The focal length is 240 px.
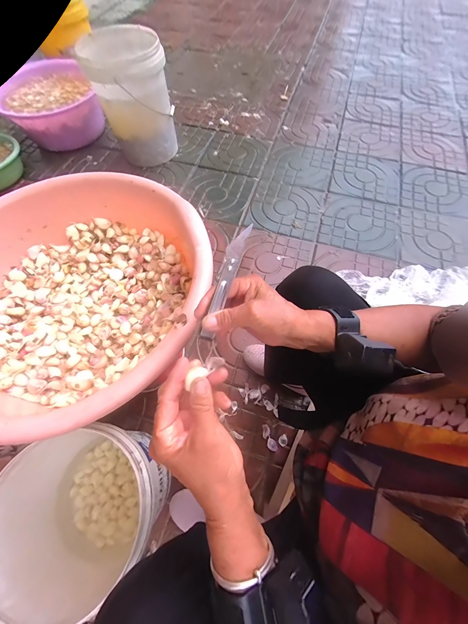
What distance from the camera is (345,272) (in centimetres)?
86.9

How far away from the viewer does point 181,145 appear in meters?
1.212

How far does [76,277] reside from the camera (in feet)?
1.752

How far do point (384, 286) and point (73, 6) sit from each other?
1.936 metres

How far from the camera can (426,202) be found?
1.046 meters

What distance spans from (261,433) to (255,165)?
1.157 meters

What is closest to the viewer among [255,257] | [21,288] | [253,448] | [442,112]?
[21,288]

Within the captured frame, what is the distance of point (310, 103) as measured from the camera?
138.0cm

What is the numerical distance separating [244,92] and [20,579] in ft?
6.731

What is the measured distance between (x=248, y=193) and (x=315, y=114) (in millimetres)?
733

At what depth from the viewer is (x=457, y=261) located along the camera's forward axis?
896 mm

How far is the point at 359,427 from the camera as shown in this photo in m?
0.279

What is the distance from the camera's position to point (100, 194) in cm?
49.5

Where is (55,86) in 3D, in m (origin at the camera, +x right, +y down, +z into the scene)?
(-0.847, -1.067, 1.137)

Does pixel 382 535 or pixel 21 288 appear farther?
pixel 21 288

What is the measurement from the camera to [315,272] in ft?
1.226

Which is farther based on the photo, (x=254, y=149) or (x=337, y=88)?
(x=337, y=88)

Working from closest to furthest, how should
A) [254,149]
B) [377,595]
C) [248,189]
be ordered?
[377,595] < [248,189] < [254,149]

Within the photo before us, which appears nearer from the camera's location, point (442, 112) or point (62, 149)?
point (62, 149)

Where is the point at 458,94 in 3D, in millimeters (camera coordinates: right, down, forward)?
(1346, -1304, 1439)

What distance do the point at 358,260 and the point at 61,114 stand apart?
1404 millimetres

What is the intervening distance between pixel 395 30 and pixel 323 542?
2925 mm

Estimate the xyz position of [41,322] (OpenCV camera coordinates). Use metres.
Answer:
(-0.372, 0.020, 0.463)
